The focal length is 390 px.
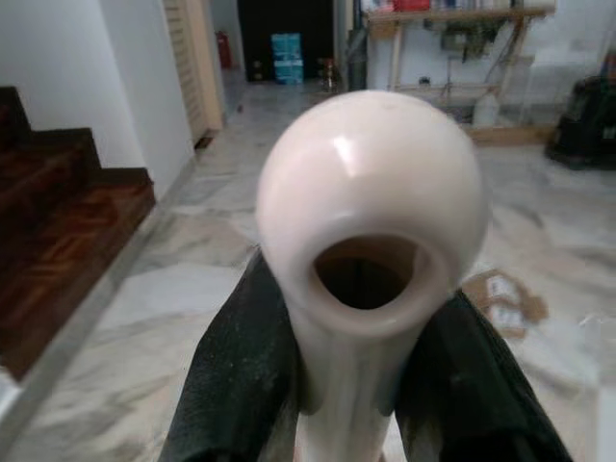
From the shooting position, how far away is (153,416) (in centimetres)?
88.8

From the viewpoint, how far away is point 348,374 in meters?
0.06

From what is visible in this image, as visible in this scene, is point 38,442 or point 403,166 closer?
point 403,166

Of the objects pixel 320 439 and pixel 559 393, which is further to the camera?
pixel 559 393

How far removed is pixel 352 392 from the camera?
6.8 cm

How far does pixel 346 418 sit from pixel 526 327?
1.15 m

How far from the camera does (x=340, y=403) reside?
2.80 inches

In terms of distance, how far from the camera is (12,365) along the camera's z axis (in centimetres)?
85.1

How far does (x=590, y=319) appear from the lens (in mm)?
1076

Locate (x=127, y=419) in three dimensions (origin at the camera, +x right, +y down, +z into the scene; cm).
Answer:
(-42.0, 43.0, 88.6)

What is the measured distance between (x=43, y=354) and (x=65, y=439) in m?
0.20

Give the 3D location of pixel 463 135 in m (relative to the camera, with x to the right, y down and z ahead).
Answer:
(0.025, -0.016, 0.064)

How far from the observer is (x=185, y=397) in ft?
0.20

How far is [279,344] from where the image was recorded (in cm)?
6.1

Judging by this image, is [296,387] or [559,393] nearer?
[296,387]

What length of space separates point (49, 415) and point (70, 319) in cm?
23.6

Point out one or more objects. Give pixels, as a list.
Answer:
- cream handle (372,221)

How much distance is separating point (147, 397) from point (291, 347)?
1021 mm
